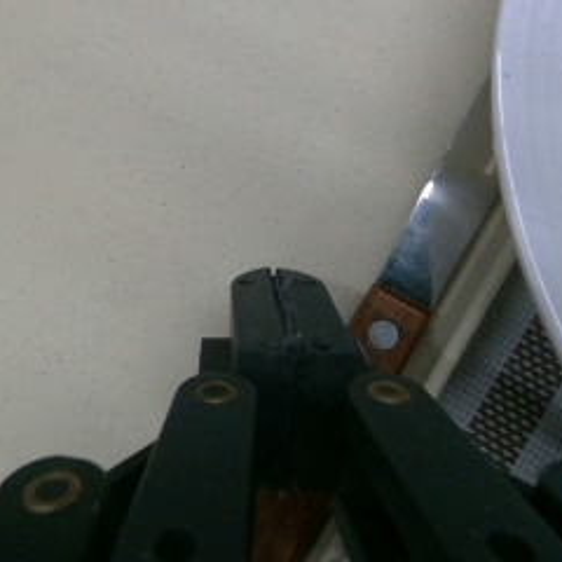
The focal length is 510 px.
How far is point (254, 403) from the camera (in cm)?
6.7
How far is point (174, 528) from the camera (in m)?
0.048
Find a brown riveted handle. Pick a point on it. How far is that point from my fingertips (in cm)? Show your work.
Where the fingertips would meet: pixel (271, 310), depth ≈ 11.2 cm
Brown riveted handle: pixel (382, 307), depth ≈ 10.2 cm
Ahead = object depth - fingertip depth = 10.2 - 11.2 = -1.0 cm
Right of the fingertips ≈ 2.2 cm
Down from the fingertips ≈ -0.1 cm
Straight-line distance = √(ahead² + right² + down²) = √((-1.0)² + 2.2² + (-0.1)²) = 2.4 cm
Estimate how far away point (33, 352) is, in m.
0.123
